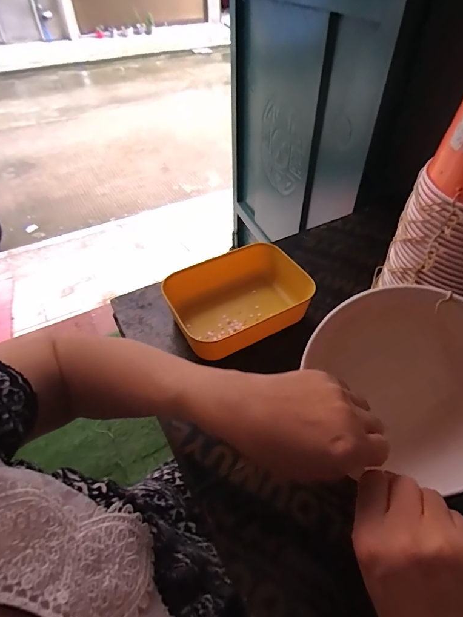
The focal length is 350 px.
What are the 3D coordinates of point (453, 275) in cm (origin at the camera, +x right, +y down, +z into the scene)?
(27.2, -4.1, 42.5)

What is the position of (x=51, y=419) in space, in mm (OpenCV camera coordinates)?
(-168, 104, 336)

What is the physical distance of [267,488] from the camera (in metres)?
0.361

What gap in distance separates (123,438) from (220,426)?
43.22 inches

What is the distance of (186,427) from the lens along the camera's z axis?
409 millimetres

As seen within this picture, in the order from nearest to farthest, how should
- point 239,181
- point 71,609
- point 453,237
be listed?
point 71,609 < point 453,237 < point 239,181

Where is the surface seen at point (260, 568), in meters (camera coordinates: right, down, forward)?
(0.026, 0.228, 0.316)

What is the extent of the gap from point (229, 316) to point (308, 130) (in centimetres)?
61.2

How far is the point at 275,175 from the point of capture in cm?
106.6

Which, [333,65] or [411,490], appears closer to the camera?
[411,490]

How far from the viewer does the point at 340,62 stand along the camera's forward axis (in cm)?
70.0

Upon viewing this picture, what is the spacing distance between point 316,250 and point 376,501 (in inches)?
17.48

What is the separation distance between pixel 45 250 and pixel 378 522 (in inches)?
112.56

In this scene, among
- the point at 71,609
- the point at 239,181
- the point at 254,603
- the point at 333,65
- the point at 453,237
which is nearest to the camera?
the point at 71,609

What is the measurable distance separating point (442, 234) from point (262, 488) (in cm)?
33.5

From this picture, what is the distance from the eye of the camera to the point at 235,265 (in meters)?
0.537

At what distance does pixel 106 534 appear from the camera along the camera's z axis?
0.803 ft

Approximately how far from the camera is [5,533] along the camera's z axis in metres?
0.196

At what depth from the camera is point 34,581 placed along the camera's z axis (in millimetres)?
194

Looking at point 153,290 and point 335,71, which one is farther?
point 335,71

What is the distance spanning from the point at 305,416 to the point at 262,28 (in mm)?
1120

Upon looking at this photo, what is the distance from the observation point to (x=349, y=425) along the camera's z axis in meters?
0.240

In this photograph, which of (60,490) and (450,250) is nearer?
(60,490)
